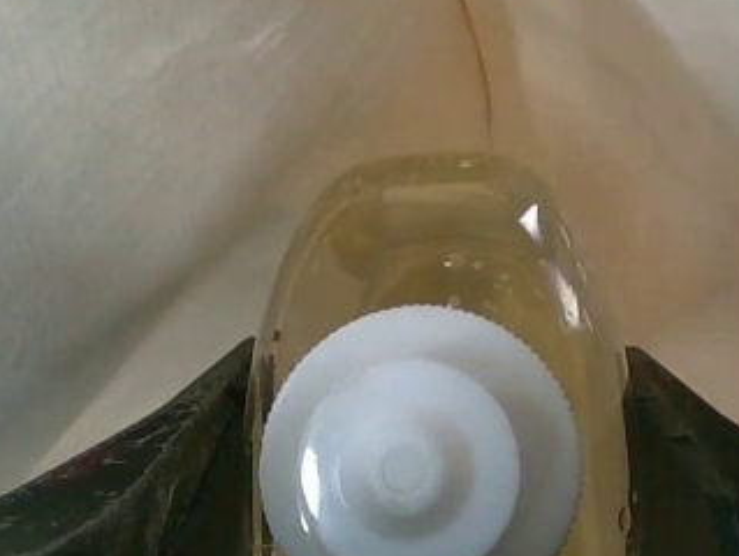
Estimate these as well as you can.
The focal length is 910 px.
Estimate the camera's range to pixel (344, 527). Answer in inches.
3.3 inches
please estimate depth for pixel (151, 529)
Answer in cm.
8.7 centimeters
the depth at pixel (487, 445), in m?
0.088 meters
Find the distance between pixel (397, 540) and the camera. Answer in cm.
8.4 centimeters
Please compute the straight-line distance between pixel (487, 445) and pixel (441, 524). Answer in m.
0.009 meters
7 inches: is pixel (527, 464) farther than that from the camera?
no
